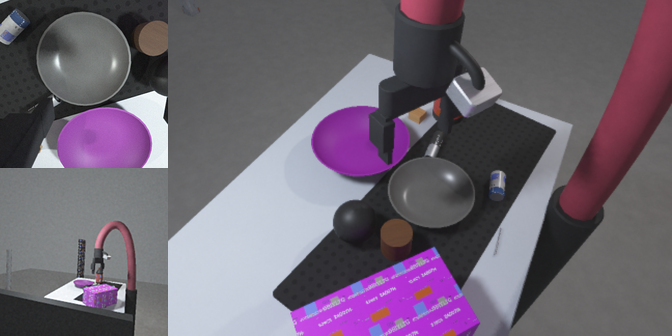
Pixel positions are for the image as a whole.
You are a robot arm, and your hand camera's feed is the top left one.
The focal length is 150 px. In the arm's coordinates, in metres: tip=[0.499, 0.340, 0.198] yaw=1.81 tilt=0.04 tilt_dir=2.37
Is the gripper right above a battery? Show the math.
Battery: pixel (11, 27)
Spot straight below the gripper: (101, 71)
Offset right in the picture ≈ -0.132 m
Offset up in the picture ≈ 0.072 m
Picture right, in the arm's axes = (cos(yaw), sin(yaw)) = (cos(1.81), sin(1.81)) = (-0.237, 0.972)
Picture up, in the arm's axes = (-sin(yaw), cos(yaw)) = (-0.972, -0.237)
Move = offset right × picture right + offset up × picture up = -0.132 × (-0.237, 0.972) + 0.072 × (-0.972, -0.237) = (-0.039, -0.145) m
Target = tip + move = (0.499, 0.340) + (-0.039, -0.145) = (0.460, 0.195) m
Distance to move = √((-0.039)² + (-0.145)²) = 0.150 m
Lined up (within 0.02 m)? 0.150 ≥ 0.02, so no
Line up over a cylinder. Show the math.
Cylinder: pixel (152, 37)
Spot straight below the gripper: (101, 71)
Offset right in the picture ≈ 0.070 m
Offset up in the picture ≈ 0.057 m
Picture right, in the arm's axes = (cos(yaw), sin(yaw)) = (cos(1.81), sin(1.81)) = (-0.237, 0.972)
Picture up, in the arm's axes = (-sin(yaw), cos(yaw)) = (-0.972, -0.237)
Move = offset right × picture right + offset up × picture up = 0.070 × (-0.237, 0.972) + 0.057 × (-0.972, -0.237) = (-0.072, 0.055) m
Target = tip + move = (0.499, 0.340) + (-0.072, 0.055) = (0.427, 0.395) m
Distance to move = √((-0.072)² + 0.055²) = 0.091 m
Lined up to begin with (within 0.02 m)? 0.091 ≥ 0.02, so no
